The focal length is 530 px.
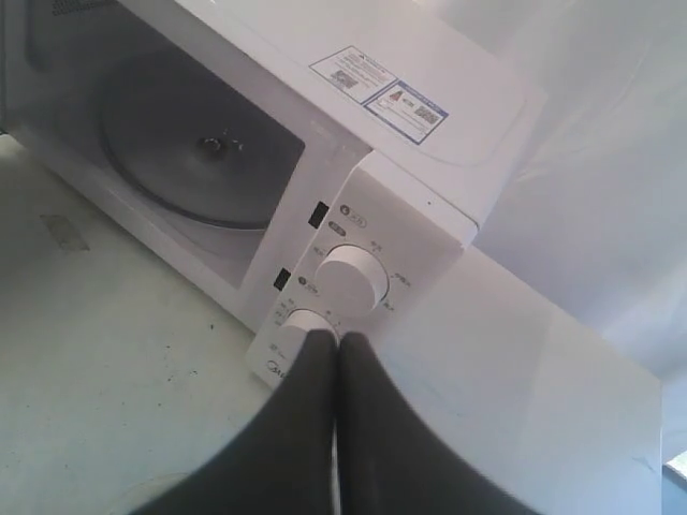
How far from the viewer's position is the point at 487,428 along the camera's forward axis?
55.3 cm

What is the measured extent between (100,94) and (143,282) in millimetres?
208

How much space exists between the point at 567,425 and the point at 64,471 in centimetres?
50.4

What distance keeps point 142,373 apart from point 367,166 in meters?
0.275

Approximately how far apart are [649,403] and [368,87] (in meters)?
0.585

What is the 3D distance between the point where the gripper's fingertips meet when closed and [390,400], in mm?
33

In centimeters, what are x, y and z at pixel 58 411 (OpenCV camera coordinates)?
(-21.2, 13.2, 40.0)

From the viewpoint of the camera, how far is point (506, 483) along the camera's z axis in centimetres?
51.7

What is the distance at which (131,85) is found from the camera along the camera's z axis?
58.1 centimetres

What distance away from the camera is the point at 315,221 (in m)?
0.350

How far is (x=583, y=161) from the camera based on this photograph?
69.7cm

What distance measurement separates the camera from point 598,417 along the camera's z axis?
0.632 meters

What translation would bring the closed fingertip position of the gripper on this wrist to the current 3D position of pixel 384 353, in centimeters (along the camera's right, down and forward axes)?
(4.6, 9.5, 44.6)

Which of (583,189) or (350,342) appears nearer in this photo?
(350,342)

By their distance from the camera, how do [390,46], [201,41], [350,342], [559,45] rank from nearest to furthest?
[350,342]
[201,41]
[390,46]
[559,45]

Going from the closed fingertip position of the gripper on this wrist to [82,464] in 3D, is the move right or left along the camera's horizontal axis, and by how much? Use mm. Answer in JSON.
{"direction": "left", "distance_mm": 186}

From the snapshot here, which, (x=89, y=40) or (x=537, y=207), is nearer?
(x=89, y=40)

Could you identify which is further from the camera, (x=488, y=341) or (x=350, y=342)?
(x=488, y=341)

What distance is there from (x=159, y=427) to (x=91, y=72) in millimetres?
344

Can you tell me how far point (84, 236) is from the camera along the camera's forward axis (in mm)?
509

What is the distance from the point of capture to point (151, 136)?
0.558 metres

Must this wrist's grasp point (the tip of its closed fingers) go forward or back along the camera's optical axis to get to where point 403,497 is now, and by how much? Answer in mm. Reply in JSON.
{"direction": "back", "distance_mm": 58}

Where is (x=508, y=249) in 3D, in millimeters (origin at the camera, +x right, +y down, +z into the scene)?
(253, 22, 810)

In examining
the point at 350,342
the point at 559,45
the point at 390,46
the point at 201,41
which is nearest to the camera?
the point at 350,342

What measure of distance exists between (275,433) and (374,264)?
252 millimetres

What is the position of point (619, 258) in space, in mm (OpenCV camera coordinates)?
(382, 32, 735)

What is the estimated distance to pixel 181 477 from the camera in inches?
15.90
